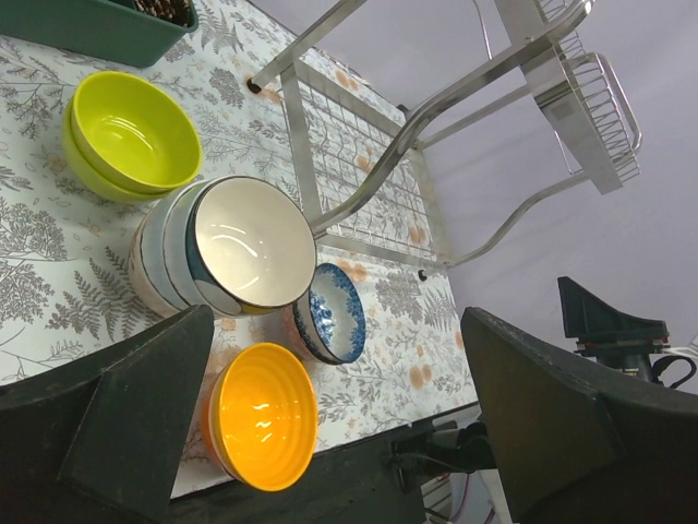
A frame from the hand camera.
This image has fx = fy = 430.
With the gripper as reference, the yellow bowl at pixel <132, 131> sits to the left.
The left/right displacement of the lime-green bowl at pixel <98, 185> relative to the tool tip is 20.1 centimeters left.
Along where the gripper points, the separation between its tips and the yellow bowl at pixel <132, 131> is 27.2 centimeters.
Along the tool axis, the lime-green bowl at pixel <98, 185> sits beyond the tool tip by 19.4 centimeters.
